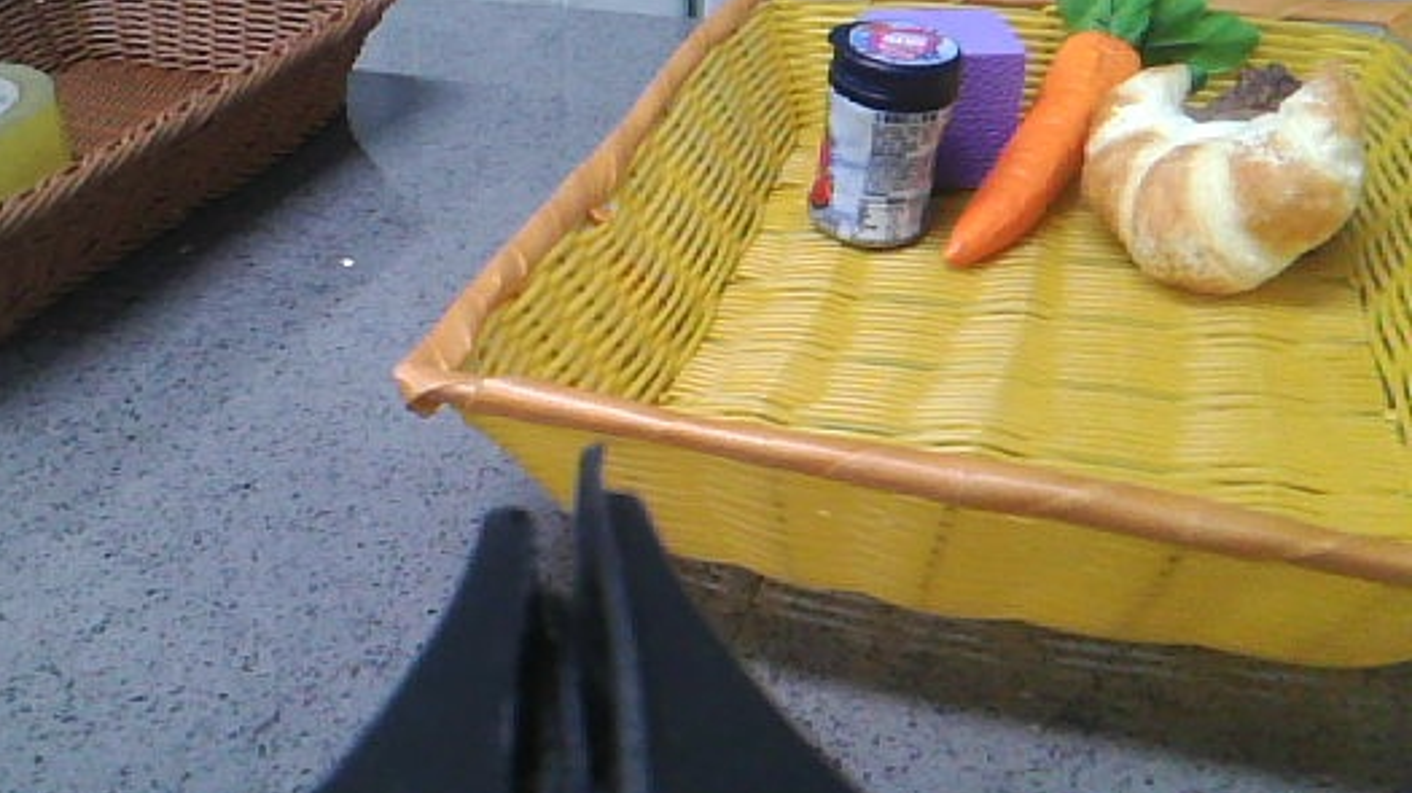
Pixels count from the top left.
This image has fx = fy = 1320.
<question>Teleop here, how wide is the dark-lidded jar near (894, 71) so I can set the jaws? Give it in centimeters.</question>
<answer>4.1 cm</answer>
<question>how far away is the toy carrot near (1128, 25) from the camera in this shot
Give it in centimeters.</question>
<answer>Somewhere near 56.7 cm.</answer>
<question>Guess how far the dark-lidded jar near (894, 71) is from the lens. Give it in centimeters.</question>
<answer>About 48.0 cm.</answer>
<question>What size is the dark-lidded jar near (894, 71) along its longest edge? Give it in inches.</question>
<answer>Best guess, 3.3 in.</answer>
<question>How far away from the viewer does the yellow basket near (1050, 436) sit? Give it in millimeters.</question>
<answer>It's 404 mm away.</answer>
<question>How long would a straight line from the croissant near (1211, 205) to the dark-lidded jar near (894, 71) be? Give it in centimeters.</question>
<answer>It comes to 11.5 cm.</answer>
